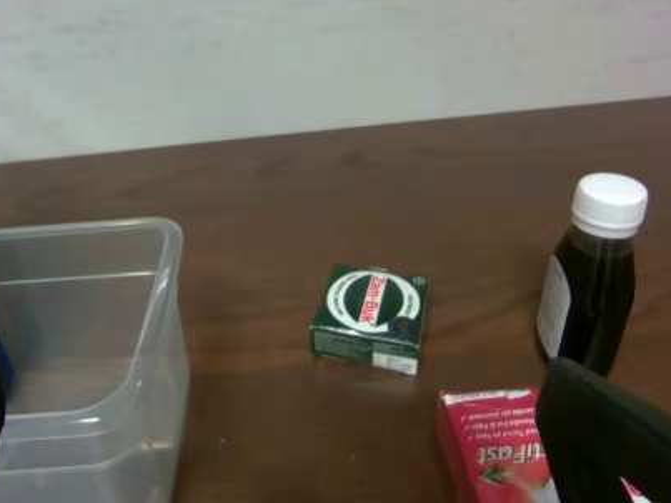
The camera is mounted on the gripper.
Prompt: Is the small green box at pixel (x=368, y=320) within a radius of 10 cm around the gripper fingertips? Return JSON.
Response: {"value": false}

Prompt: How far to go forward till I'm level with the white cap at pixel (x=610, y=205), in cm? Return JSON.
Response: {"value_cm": 15.3}

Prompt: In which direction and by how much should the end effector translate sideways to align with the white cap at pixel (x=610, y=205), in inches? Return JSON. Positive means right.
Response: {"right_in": 6.1}

